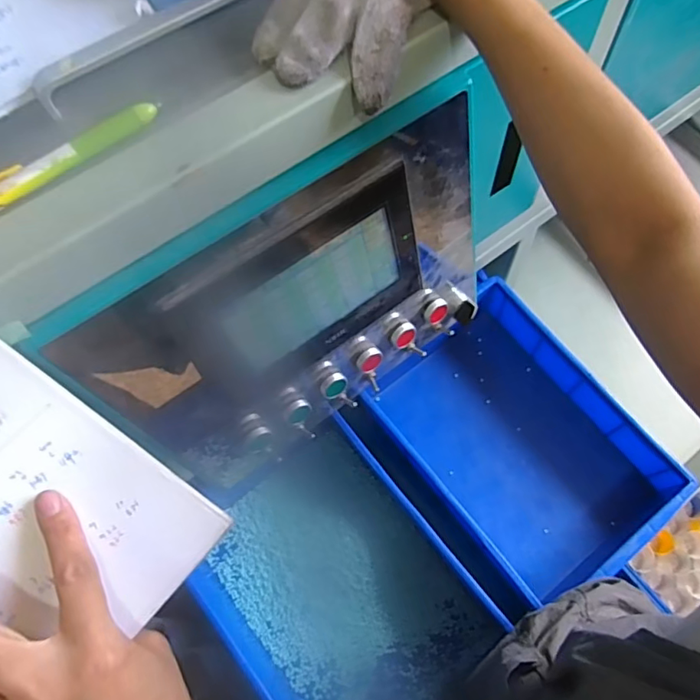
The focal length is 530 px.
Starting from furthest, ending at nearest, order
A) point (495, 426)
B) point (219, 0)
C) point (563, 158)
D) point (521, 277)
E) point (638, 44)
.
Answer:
point (521, 277)
point (495, 426)
point (638, 44)
point (219, 0)
point (563, 158)

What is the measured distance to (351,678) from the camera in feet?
2.21

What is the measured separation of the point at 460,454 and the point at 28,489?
1.879ft

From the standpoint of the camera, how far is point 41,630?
28.1 cm

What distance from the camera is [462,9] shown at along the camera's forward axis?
0.34 meters

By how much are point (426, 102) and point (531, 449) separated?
20.84 inches

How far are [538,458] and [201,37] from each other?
0.64m

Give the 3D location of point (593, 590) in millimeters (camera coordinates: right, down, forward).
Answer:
(248, 245, 495)

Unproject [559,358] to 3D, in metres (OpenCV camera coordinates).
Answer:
(0.300, 0.012, 0.719)

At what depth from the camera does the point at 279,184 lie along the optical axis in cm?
37.4

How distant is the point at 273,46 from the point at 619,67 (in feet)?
1.30

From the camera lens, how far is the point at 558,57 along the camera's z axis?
0.32 metres

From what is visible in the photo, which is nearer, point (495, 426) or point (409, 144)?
point (409, 144)

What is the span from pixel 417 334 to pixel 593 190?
0.28m

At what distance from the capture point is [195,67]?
37.7 cm

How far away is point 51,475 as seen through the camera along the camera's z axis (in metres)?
0.30

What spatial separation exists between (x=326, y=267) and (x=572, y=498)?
521mm

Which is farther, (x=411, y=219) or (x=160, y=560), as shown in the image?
(x=411, y=219)

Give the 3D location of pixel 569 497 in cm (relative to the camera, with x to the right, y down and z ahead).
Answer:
(31.8, 21.2, 71.4)

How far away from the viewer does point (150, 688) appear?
0.26 metres

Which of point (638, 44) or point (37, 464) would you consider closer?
point (37, 464)

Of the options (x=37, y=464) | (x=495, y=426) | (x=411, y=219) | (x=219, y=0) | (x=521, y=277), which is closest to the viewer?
(x=37, y=464)

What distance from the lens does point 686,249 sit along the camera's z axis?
276mm
